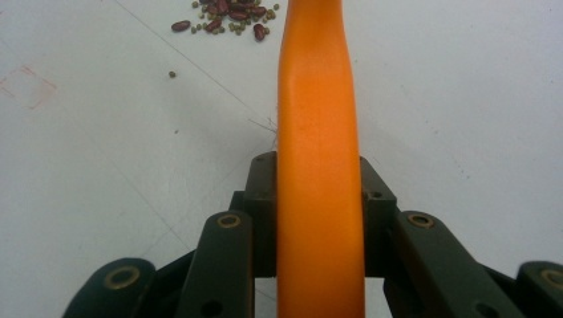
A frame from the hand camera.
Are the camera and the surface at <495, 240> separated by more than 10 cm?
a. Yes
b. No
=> a
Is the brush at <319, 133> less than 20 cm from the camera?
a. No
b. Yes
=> b
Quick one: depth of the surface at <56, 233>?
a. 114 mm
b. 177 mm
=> b
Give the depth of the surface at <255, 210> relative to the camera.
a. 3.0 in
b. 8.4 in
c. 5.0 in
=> a
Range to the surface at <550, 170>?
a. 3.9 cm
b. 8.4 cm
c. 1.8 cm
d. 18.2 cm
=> d
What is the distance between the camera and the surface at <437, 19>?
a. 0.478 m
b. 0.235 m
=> b
